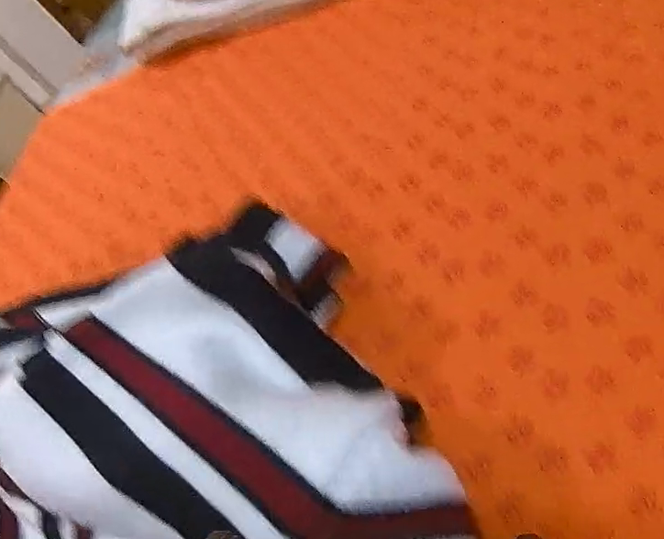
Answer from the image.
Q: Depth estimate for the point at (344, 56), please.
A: ~440 mm
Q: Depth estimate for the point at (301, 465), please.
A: ~205 mm
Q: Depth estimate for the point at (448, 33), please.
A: ~403 mm
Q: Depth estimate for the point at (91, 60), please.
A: ~677 mm
